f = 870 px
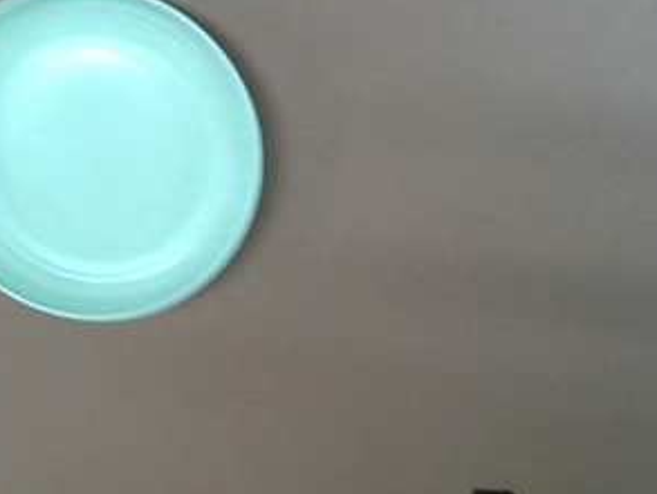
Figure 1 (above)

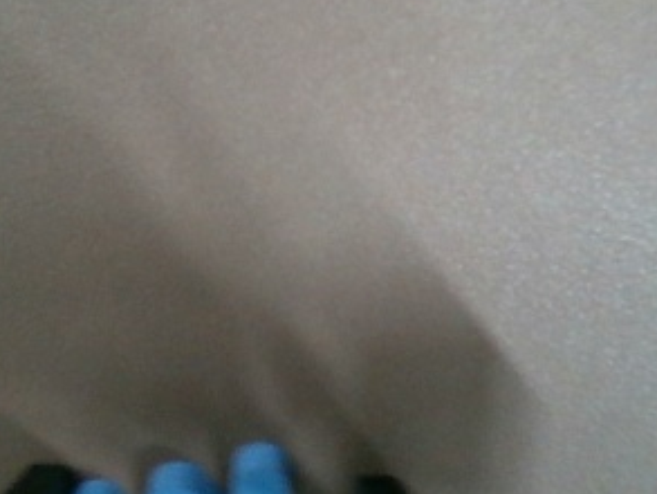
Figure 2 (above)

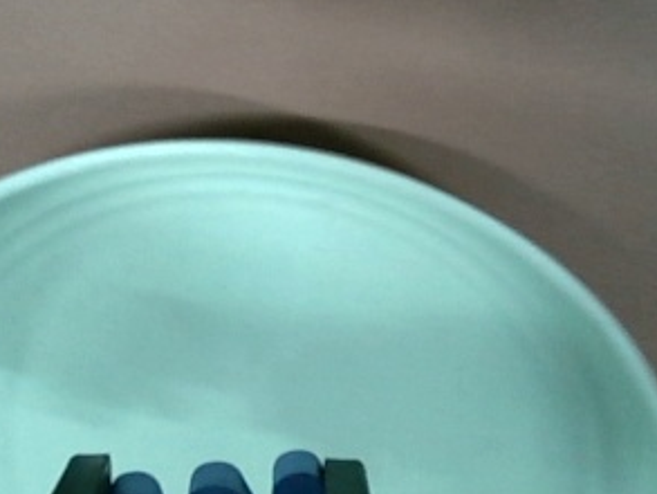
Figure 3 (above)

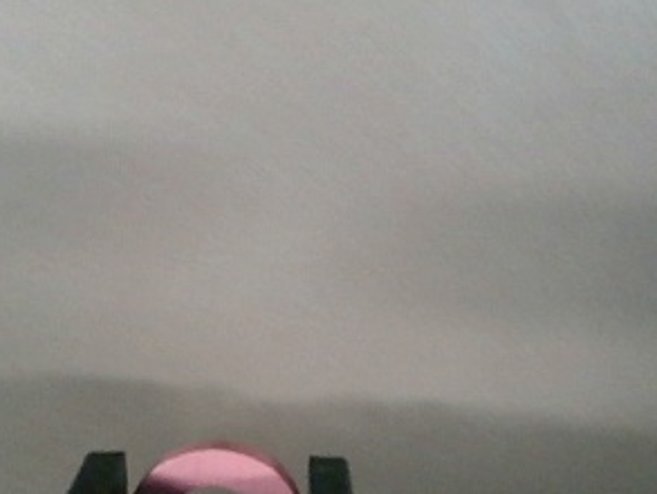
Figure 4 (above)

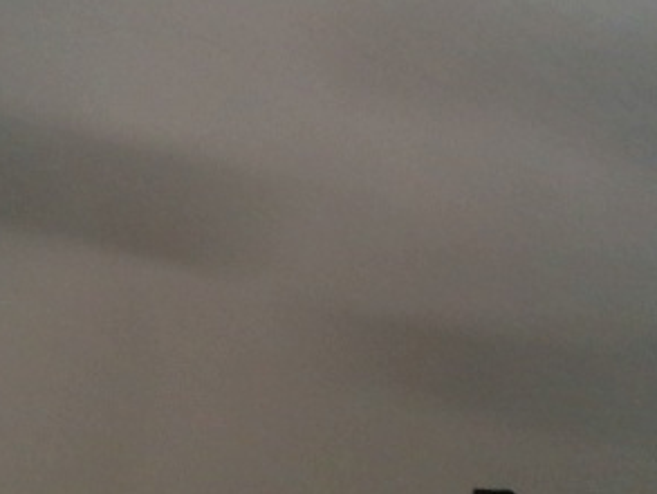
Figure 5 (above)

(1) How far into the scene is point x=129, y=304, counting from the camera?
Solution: 28.7 centimeters.
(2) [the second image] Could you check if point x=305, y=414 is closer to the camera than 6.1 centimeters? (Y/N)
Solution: N.
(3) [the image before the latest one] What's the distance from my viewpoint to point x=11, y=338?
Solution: 21.1 centimeters.
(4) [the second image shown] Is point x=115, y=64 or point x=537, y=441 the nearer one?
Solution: Point x=115, y=64.
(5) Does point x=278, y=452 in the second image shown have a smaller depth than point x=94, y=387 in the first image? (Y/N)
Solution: Y.
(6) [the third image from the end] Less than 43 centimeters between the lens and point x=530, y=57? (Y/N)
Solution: Y.
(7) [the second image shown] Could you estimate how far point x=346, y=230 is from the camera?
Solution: 13.8 centimeters.
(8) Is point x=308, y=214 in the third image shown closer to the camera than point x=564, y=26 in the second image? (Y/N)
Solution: N.
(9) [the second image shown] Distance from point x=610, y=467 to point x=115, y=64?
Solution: 10.5 centimeters.
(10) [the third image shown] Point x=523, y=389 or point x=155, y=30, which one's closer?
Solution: Point x=155, y=30.
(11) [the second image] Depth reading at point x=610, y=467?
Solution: 15.2 centimeters.
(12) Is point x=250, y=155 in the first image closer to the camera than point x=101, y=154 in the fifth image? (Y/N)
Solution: N.
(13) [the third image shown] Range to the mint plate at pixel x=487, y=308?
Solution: 19.5 centimeters.
